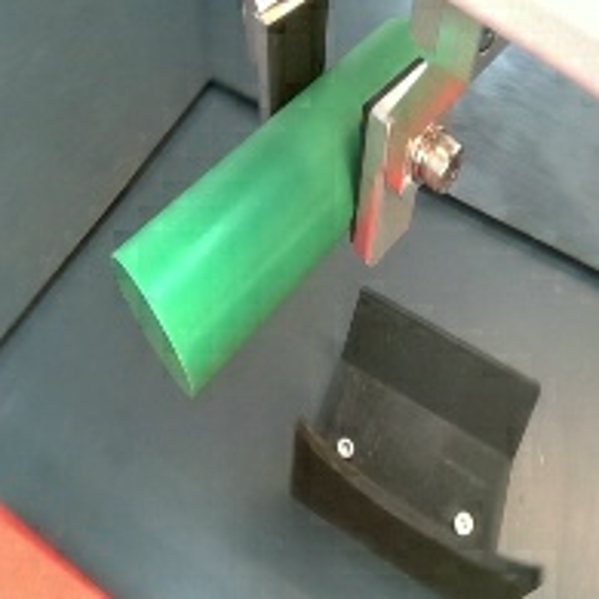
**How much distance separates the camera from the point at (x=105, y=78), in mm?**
380mm

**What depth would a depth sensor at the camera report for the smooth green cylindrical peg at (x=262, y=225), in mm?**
125mm

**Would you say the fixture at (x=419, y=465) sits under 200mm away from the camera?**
no

